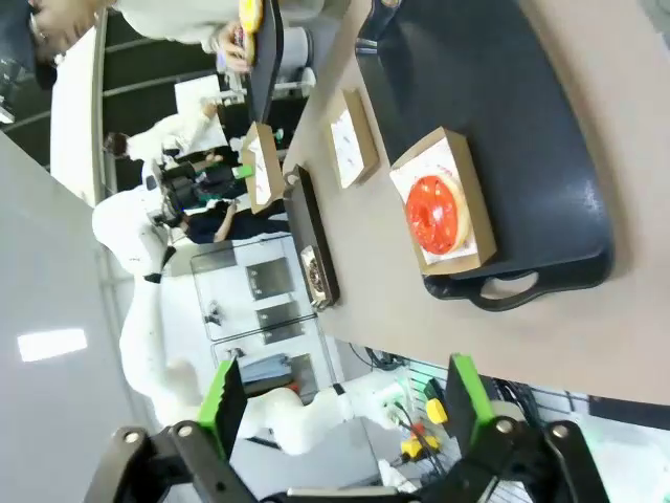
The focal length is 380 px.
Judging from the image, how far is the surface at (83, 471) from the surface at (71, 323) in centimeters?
126 cm

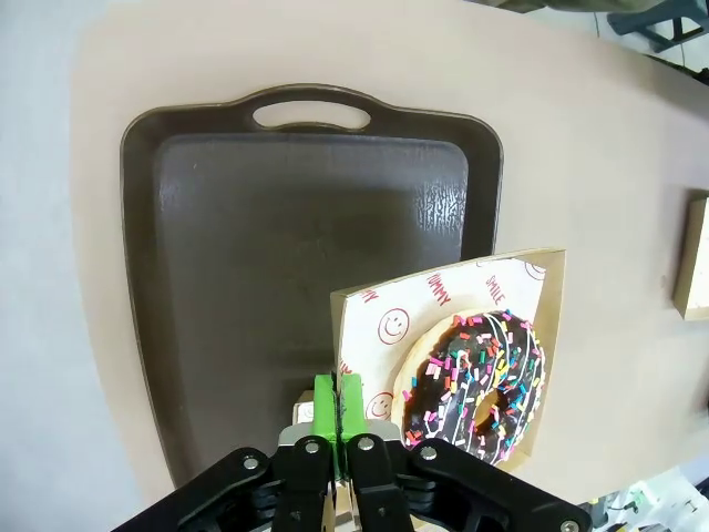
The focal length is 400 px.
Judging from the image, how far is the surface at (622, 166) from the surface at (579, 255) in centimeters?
10 cm

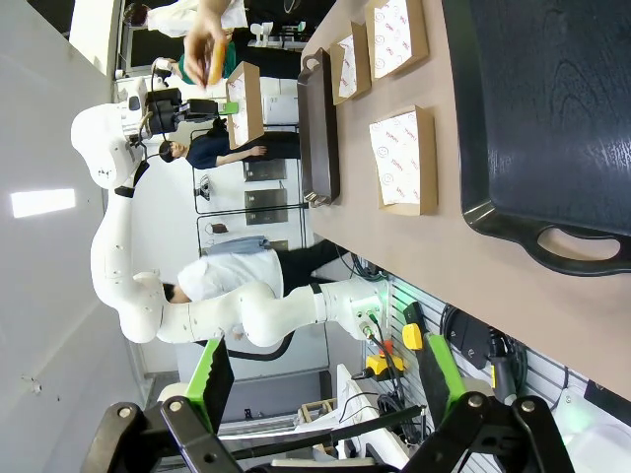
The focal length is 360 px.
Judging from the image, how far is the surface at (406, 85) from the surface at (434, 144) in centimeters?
11 cm

